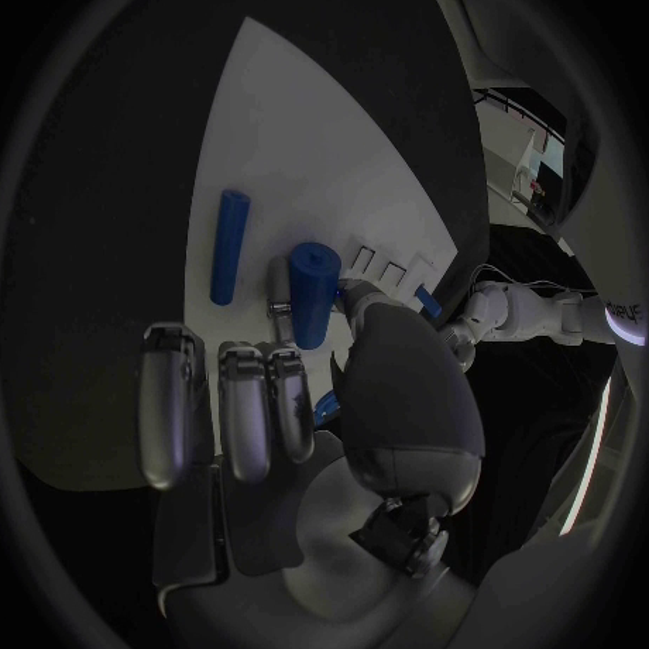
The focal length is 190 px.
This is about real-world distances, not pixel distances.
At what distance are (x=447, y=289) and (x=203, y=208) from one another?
504 mm

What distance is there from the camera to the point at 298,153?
7.9 centimetres

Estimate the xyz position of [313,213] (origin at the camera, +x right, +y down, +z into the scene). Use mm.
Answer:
(-6, -53, 106)

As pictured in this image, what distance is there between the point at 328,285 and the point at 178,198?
0.086 meters

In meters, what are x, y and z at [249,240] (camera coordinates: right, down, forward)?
(-0.040, -0.036, 0.093)

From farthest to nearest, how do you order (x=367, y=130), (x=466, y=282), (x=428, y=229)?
(x=466, y=282)
(x=428, y=229)
(x=367, y=130)

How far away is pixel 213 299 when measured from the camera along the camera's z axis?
93mm

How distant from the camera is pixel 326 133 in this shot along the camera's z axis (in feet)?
0.260

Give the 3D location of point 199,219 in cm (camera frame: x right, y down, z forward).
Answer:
(-5.8, -3.9, 7.1)

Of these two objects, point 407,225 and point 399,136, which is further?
point 407,225

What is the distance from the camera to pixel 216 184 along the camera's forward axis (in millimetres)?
67

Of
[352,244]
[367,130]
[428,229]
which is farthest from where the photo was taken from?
[428,229]

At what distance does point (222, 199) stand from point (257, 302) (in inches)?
2.40

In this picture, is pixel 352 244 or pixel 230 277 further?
pixel 352 244

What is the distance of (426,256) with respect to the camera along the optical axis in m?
0.231

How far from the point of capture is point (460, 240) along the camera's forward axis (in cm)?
28.7

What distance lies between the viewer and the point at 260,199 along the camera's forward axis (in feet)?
0.274

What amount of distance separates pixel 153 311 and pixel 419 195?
21.8 centimetres

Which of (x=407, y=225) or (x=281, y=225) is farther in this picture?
(x=407, y=225)

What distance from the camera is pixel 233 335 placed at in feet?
0.411

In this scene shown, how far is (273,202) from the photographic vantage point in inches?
3.47

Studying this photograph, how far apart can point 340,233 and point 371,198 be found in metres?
0.031

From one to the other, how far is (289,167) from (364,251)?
0.085 metres
